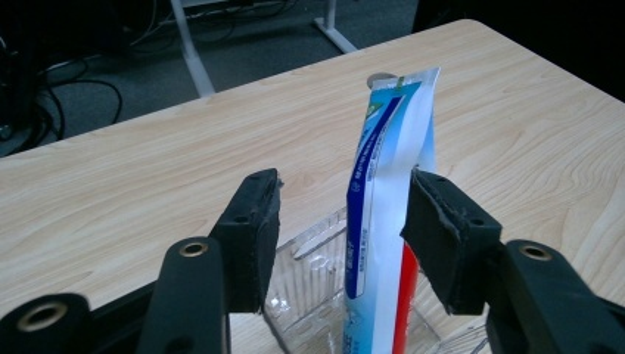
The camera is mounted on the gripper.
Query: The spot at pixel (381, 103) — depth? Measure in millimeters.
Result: 167 millimeters
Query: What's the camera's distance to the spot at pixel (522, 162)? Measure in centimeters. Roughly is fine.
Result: 34 centimeters
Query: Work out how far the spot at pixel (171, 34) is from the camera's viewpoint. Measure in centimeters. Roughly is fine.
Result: 167 centimeters
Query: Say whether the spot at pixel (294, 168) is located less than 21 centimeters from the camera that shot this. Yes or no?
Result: No
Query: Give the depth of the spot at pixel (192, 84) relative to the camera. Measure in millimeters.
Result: 1417 millimeters
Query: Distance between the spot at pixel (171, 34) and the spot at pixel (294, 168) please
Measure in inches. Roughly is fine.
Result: 67 inches
